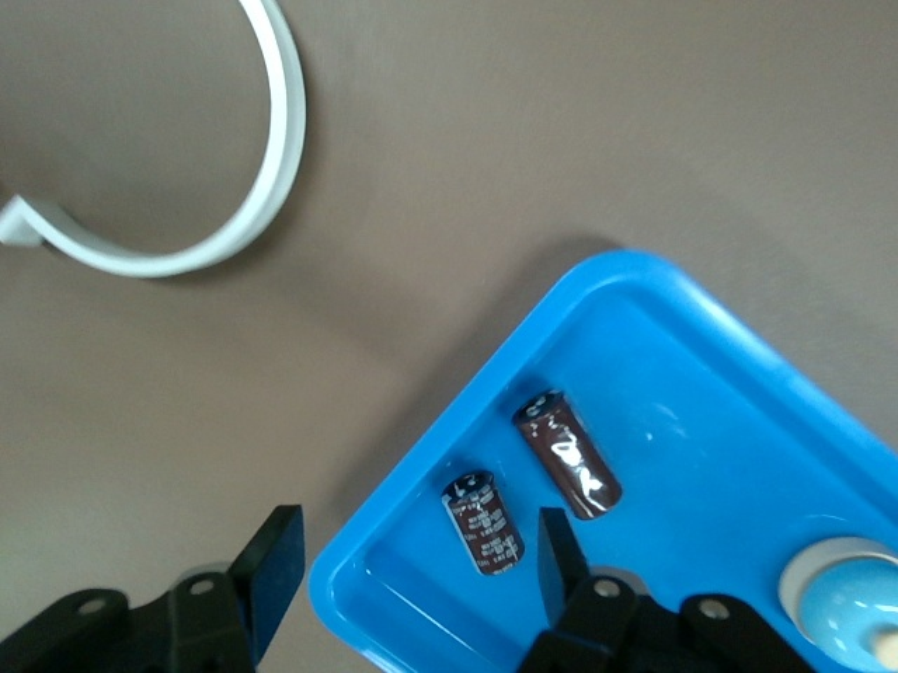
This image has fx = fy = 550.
lateral move to align with the white curved bracket (millimetres; use signs: + is right) = -197
the dark brown capacitor located at (547,421) left/right from fingers (millimetres; positive means right) = 55
the white curved bracket depth (millimetres) = 263
